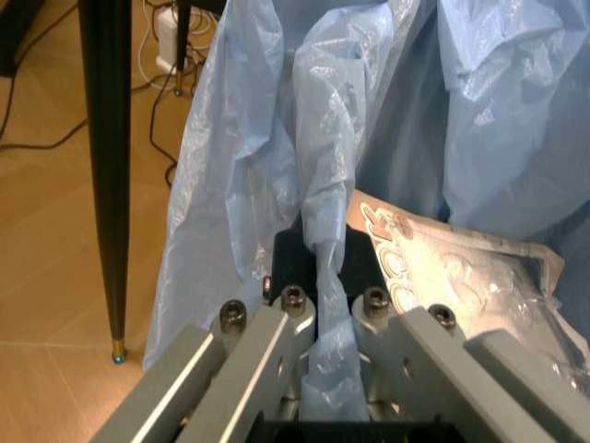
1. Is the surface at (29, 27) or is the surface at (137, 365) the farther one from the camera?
The surface at (29, 27), I'd say.
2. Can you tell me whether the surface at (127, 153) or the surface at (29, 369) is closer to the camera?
Looks like the surface at (127, 153).
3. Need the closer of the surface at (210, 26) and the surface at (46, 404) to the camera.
It's the surface at (46, 404).
